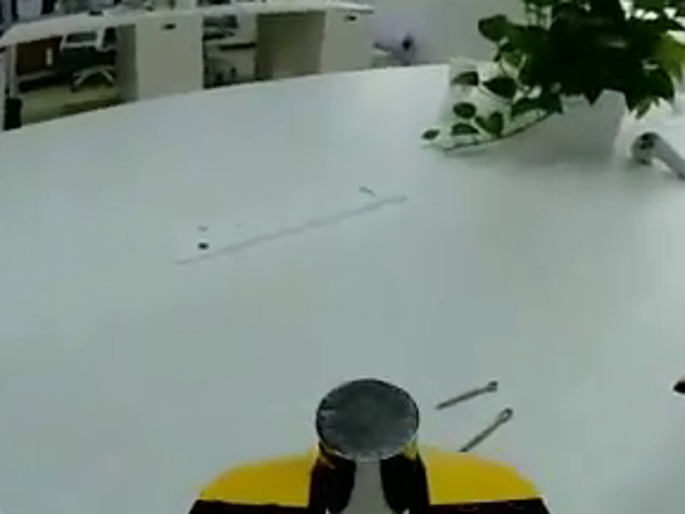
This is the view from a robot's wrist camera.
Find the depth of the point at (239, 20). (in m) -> about 4.071 m
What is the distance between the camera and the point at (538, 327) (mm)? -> about 415 mm
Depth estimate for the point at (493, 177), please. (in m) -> about 0.686 m
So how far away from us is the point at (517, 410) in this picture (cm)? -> about 33.5 cm
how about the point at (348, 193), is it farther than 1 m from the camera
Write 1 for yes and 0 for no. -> 0
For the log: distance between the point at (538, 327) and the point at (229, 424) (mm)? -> about 270 mm
